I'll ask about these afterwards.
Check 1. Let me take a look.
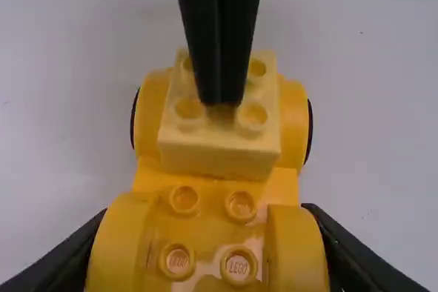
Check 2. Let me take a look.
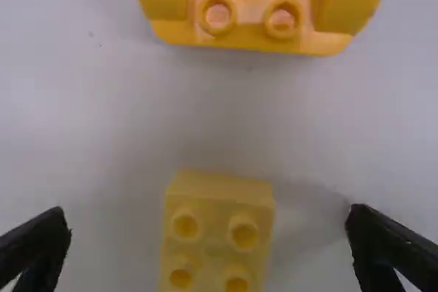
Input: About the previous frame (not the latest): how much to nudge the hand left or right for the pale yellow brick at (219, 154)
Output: right 3 millimeters
